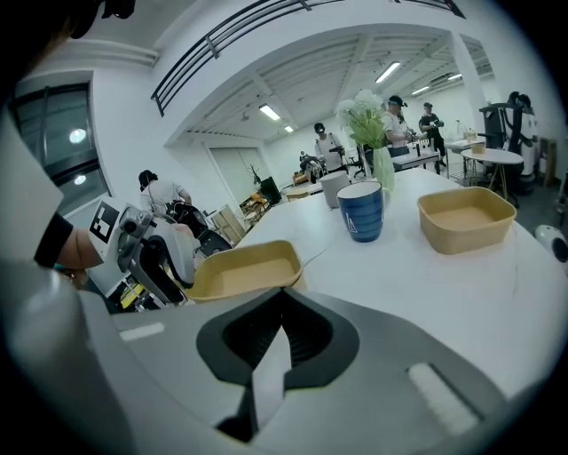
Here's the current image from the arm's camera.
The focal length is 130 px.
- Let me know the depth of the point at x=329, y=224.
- 33.3 centimeters
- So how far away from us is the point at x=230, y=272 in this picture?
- 25.1 centimeters
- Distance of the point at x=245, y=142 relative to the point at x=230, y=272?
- 542.4 centimeters
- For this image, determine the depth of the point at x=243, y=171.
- 435.4 centimeters
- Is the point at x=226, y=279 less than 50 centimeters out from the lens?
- yes
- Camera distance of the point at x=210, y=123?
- 257.1 centimeters
